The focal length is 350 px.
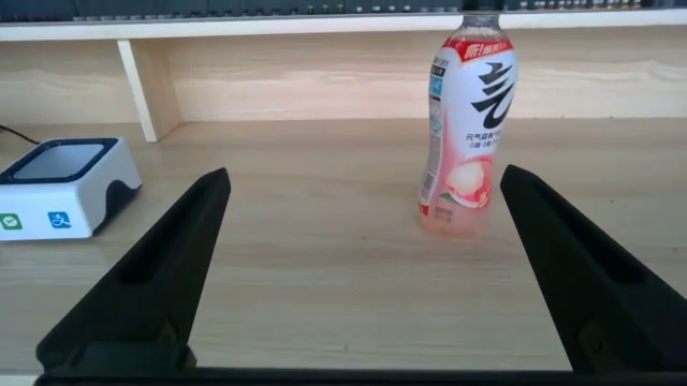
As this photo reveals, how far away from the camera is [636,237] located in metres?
0.350

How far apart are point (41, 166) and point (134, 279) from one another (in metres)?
0.388

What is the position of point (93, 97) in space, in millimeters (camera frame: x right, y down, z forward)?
(-461, -182, 639)

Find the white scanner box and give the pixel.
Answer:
[62, 188]

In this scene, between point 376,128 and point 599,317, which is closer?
point 599,317

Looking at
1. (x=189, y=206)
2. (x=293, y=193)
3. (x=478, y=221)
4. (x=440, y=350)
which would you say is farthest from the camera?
(x=293, y=193)

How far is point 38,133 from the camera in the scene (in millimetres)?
618

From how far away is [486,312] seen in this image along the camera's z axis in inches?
10.70

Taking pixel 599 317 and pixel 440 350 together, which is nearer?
pixel 599 317

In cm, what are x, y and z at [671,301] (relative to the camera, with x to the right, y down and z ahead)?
(6.6, 2.1, 7.2)

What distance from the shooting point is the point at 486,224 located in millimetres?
366

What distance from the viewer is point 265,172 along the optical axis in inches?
18.55

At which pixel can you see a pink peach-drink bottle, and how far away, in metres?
(465, 122), 0.276 metres

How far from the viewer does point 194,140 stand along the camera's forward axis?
57.7 cm

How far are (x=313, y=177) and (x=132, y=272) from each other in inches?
14.98

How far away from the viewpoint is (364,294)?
0.946 ft

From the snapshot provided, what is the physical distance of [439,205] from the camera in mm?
320

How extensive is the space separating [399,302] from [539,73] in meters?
0.522

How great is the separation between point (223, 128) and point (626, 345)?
0.635 meters
